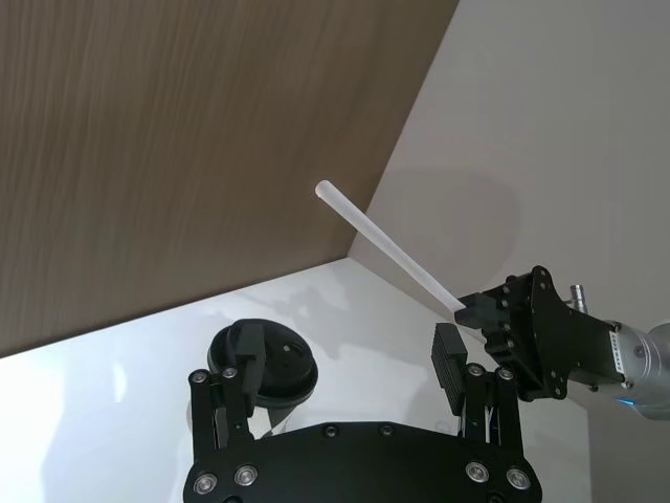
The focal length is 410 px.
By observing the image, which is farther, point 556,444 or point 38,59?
point 556,444

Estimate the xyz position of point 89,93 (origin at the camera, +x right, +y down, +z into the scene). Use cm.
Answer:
(-17.4, -11.4, 29.1)

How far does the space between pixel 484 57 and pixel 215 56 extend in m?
0.48

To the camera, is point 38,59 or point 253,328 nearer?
point 253,328

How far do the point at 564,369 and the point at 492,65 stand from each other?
0.56m

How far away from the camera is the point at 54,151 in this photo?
29.2 cm

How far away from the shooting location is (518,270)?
27.35 inches

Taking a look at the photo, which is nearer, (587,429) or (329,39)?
(329,39)

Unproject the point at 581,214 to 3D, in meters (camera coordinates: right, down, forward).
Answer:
(0.382, -0.061, 0.631)

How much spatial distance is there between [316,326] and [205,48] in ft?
1.23

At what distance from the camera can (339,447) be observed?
11.6cm

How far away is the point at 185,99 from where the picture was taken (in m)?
0.36

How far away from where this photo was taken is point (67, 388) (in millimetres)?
343

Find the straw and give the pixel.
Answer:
(387,252)

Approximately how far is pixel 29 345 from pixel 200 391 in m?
0.32

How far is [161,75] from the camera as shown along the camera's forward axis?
329 millimetres

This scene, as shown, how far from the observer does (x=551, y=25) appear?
606mm

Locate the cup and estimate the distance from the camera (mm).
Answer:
(277, 368), 308 mm

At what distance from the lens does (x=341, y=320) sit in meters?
0.63
